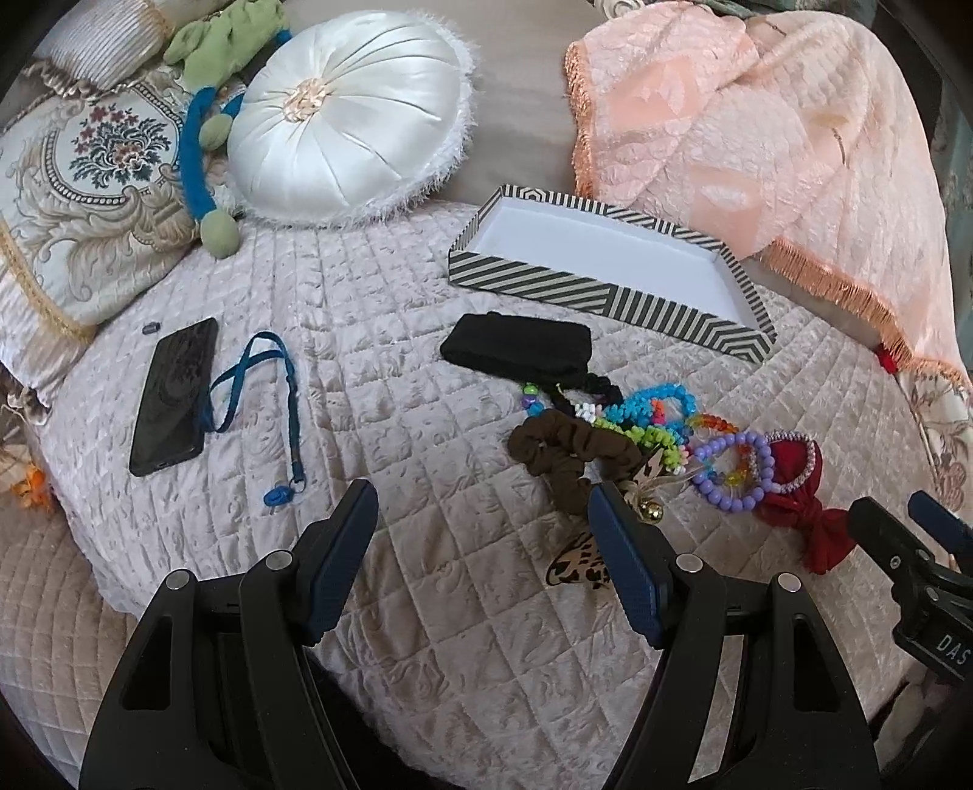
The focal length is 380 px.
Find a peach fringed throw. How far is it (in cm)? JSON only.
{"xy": [721, 132], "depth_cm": 33.0}
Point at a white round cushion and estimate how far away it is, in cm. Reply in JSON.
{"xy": [353, 119], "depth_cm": 34.5}
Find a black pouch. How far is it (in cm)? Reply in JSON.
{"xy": [522, 349], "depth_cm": 24.7}
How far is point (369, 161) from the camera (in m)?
0.368
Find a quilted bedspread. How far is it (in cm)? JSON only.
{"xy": [494, 679], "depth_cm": 14.4}
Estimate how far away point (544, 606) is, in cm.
16.4
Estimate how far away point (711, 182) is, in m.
0.370
